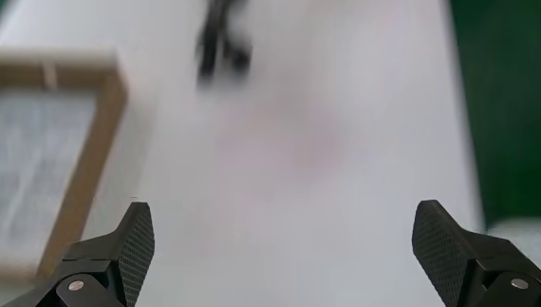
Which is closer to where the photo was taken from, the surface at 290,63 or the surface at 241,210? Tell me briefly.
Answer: Going with the surface at 241,210.
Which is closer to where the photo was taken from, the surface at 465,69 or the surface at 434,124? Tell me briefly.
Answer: Going with the surface at 434,124.
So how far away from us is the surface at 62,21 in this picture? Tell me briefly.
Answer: About 57.8 cm from the camera.
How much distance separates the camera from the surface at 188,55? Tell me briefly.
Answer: 53.4 cm from the camera.
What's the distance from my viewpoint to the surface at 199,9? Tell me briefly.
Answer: Maybe 58.5 cm.
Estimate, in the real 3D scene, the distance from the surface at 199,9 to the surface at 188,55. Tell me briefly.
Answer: Best guess: 9.1 cm.
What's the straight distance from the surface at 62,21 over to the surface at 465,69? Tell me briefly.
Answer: Around 140.0 cm.
